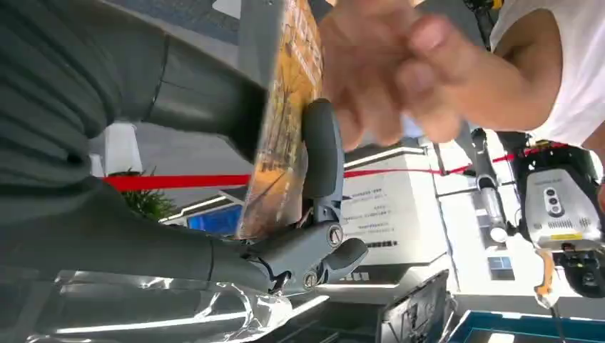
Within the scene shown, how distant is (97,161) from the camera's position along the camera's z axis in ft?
10.667

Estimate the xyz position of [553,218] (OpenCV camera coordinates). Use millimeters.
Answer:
(1202, 214, 1468)

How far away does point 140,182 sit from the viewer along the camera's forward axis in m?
1.131

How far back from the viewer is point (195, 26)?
5.291ft

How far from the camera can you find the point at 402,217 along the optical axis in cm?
541.0

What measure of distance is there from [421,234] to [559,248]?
3.874m

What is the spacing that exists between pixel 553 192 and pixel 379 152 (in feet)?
13.961

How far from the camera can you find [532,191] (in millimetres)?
1542

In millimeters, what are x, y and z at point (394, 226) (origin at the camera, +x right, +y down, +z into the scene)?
(1622, 934, 5497)

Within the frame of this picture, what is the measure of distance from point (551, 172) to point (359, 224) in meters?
4.524

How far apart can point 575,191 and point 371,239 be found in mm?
4486

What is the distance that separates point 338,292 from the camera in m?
6.194

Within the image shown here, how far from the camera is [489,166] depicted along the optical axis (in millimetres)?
1739

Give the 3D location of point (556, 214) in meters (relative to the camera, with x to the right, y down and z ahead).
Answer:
(1.209, 0.193, 1.459)

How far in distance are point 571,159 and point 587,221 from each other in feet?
0.972

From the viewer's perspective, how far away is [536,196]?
5.017 feet

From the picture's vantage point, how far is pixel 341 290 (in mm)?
6146
